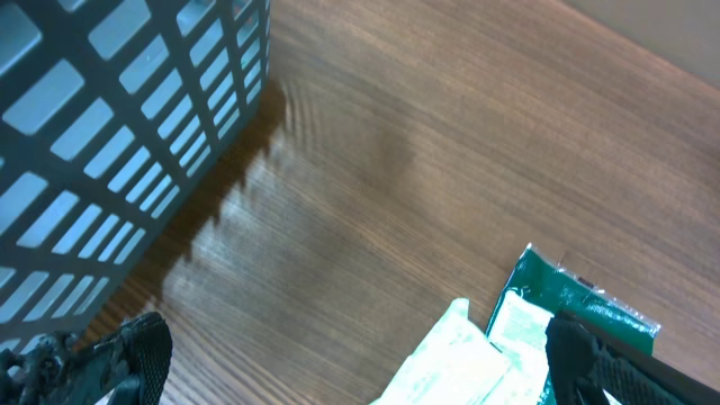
Input: Check which of pixel (17, 150) and pixel (692, 290) is farther from the camera.
Output: pixel (692, 290)
Input: Pixel (617, 135) to pixel (17, 150), how far?
Output: 46.5 centimeters
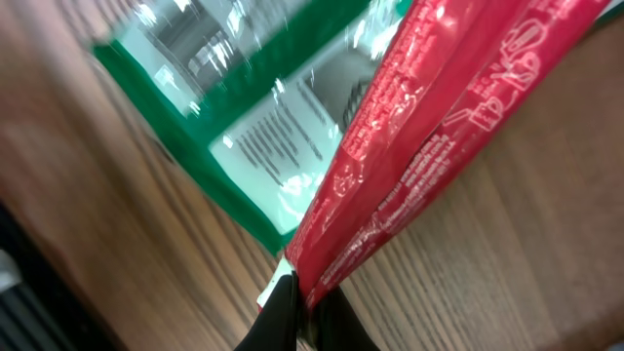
Input: Check which of pixel (224, 91) and pixel (389, 309) is farther from the camera.
Output: pixel (389, 309)
Input: Pixel (389, 309) to pixel (87, 236), how far?
Output: 19.7 centimeters
